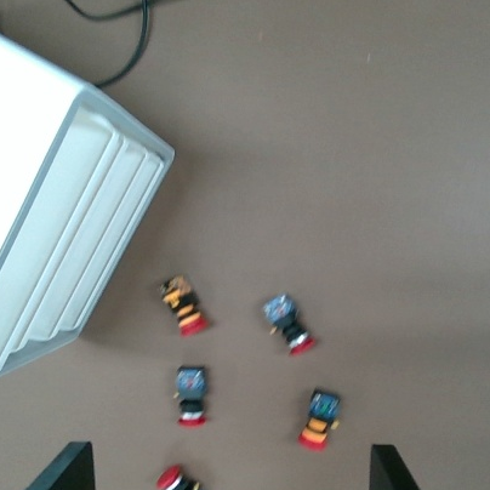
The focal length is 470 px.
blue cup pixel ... No blue cup in this image.
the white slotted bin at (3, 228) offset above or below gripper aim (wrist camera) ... 9.4 centimeters up.
